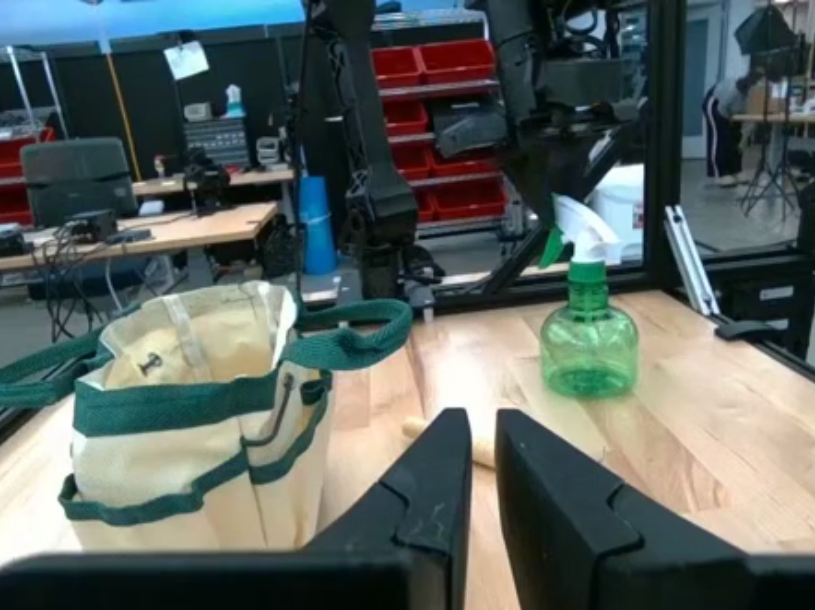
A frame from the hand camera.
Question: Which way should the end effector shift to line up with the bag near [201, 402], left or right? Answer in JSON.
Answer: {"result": "left"}

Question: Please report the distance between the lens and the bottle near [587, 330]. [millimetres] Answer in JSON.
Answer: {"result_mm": 501}

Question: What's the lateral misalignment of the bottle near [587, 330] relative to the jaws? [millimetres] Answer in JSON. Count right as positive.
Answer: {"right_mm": 120}

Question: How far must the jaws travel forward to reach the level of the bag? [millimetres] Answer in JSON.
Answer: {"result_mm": 135}

